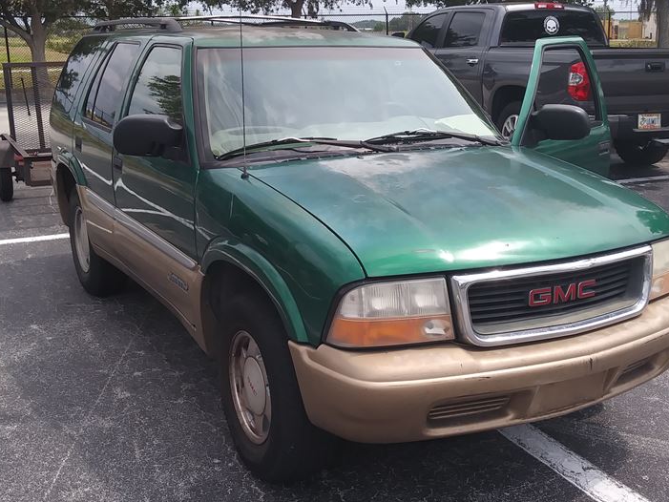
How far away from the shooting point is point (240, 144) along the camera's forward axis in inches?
152

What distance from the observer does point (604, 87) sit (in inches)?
354

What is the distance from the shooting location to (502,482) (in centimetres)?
342

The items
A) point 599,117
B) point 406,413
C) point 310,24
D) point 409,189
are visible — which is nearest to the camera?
point 406,413

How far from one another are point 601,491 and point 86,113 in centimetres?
379

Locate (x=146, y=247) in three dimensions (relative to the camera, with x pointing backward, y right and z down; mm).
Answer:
(-4445, -949, -18)

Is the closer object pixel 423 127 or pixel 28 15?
pixel 423 127

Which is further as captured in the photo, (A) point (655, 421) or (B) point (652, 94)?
(B) point (652, 94)

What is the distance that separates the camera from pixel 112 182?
4.90 m

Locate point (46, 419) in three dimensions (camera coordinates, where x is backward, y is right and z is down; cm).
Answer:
(-413, -134, 78)

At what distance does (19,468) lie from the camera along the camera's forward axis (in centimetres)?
367

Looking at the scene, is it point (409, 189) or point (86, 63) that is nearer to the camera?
point (409, 189)

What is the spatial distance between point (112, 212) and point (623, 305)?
9.61 feet

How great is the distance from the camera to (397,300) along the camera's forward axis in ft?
9.50

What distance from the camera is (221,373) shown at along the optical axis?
364cm

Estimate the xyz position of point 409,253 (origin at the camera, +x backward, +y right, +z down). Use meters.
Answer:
(-2.94, 0.26, 0.01)

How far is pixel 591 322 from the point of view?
3102mm

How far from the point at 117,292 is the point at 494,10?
20.2ft

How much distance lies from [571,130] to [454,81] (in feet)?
2.29

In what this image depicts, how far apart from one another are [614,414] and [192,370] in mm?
2169

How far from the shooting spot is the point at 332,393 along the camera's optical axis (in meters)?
2.89

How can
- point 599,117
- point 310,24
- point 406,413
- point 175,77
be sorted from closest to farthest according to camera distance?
point 406,413
point 175,77
point 310,24
point 599,117

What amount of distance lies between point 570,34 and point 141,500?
8862 millimetres
